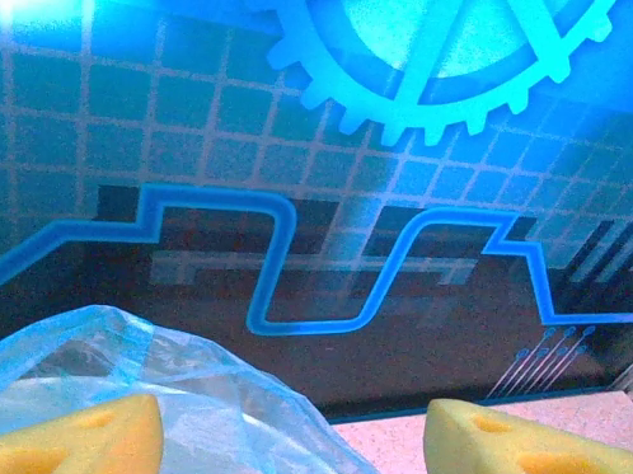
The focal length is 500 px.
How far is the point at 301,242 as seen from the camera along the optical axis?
1.302 feet

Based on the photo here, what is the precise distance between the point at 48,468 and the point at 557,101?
16.56 inches

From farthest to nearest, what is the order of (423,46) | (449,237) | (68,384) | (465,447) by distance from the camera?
(449,237) → (423,46) → (68,384) → (465,447)

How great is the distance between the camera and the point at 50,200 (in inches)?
11.81

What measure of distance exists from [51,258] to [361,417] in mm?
410

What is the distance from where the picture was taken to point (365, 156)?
0.366 m

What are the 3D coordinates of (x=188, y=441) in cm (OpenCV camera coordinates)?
(-4.9, 7.9, 18.5)

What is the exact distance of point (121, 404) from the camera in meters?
0.082

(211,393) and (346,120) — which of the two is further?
(346,120)

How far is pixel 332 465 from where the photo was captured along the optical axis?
0.608ft

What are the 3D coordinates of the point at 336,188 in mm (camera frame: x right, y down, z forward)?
(14, -36, 374)

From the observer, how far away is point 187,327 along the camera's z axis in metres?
0.412

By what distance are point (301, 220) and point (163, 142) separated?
12.4 centimetres

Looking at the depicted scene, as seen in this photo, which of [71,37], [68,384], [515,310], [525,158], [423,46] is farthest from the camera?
[515,310]

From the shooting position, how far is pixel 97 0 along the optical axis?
0.800 feet

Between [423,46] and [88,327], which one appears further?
[423,46]

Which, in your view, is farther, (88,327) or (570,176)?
(570,176)

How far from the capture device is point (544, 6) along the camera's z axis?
339mm

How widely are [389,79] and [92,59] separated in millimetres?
184

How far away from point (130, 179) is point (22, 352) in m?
0.165

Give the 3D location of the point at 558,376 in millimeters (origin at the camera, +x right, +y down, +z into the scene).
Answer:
(348, 202, 729)

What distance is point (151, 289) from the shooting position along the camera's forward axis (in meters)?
0.374

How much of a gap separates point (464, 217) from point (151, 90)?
286 mm
